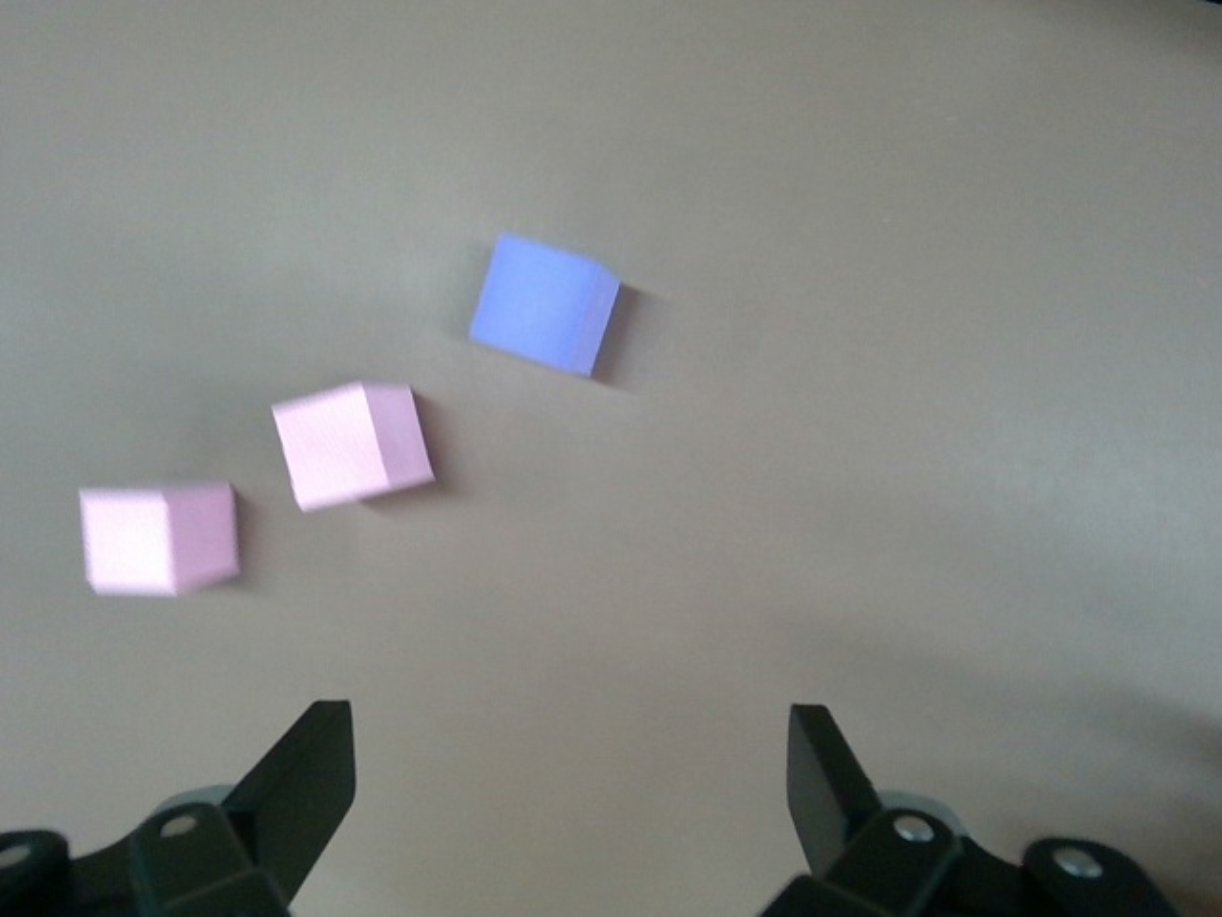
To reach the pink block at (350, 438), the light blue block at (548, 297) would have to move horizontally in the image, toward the left.
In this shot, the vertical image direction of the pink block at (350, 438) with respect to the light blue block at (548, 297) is down.
